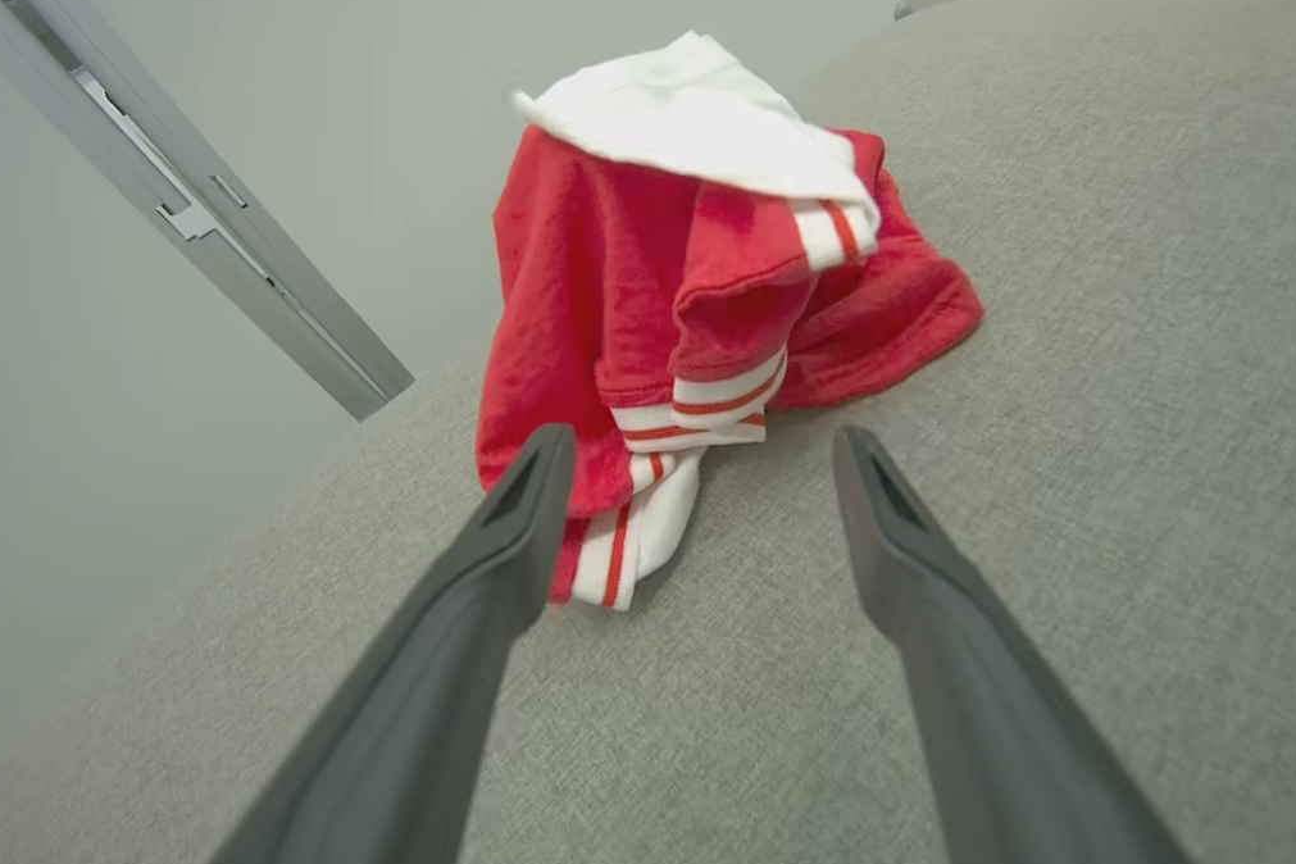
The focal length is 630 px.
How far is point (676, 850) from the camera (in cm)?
14.2
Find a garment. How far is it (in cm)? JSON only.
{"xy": [728, 282], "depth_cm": 15.0}
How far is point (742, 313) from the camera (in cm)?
15.9
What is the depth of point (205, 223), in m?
0.545
